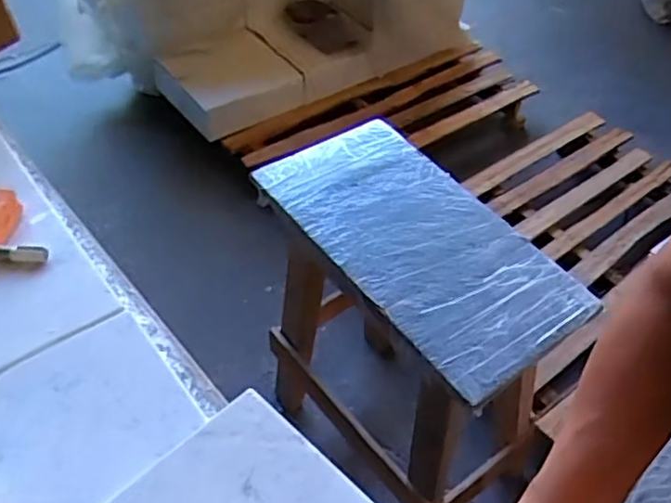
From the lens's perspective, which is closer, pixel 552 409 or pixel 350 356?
pixel 552 409

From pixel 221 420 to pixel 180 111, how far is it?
5.115 feet

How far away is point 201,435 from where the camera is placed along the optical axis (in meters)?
0.527

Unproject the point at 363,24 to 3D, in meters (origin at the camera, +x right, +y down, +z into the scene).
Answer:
(0.089, -0.680, 1.881)

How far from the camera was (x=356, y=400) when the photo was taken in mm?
1430

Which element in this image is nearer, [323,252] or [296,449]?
[296,449]

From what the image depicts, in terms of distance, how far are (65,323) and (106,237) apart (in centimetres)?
123.0

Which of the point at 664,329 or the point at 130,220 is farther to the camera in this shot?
the point at 130,220

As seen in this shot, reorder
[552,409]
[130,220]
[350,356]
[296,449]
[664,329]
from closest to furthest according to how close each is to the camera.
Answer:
[664,329] → [296,449] → [552,409] → [350,356] → [130,220]

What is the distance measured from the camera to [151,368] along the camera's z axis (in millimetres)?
588

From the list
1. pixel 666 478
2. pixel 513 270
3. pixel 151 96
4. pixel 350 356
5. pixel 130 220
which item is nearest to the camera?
pixel 666 478

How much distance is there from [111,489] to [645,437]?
39.1 cm

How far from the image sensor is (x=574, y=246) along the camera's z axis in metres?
1.525

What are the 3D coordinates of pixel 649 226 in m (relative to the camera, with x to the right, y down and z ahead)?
(0.815, -0.065, 1.526)

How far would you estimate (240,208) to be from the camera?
1778 mm

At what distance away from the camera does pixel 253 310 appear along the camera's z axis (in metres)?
1.600

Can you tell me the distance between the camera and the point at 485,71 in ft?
6.334

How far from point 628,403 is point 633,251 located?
128.4 centimetres

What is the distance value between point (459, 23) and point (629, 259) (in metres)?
0.974

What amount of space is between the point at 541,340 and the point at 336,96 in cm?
128.2

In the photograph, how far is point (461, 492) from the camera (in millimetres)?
1093

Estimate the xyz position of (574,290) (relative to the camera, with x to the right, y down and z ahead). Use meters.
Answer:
(0.324, 0.054, 0.811)

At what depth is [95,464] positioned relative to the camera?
524 millimetres
